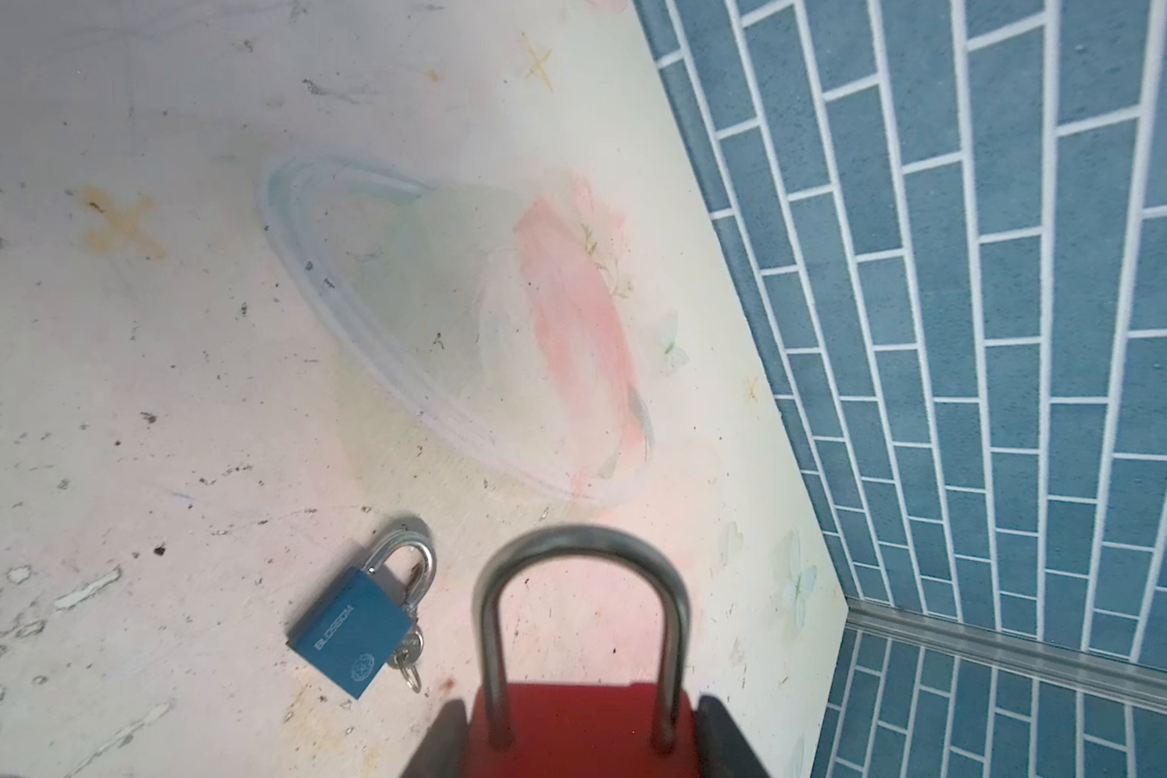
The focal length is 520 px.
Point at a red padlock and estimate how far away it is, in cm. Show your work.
Pixel: (568, 769)
Edges: (483, 683), (680, 683)
Span in the image = 680 - 483 = 197 px
Real span ≈ 3.3 cm
Depth = focal length × real span / span in the image = 520 × 3.3 / 197 = 8.7 cm
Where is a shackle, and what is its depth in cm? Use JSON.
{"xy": [578, 538], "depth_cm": 8.7}
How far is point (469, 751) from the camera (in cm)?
8.6
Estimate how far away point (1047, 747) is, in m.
0.628
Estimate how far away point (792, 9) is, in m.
0.348
